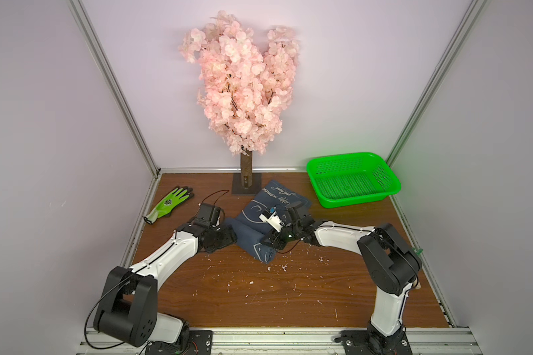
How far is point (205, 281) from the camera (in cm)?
88.1
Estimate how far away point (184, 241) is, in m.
0.589
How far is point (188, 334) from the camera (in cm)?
69.0
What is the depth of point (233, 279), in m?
0.881
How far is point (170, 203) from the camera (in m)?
1.095
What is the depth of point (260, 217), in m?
0.861
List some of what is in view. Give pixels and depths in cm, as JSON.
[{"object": "aluminium front rail", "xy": [316, 345], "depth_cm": 76.0}, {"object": "green black work glove", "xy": [181, 194], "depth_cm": 111.5}, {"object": "green plastic basket", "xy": [354, 178], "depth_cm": 118.9}]
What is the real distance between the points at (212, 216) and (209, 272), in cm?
29.3
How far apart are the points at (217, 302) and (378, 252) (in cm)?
56.5
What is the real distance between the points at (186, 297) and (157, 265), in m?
0.420
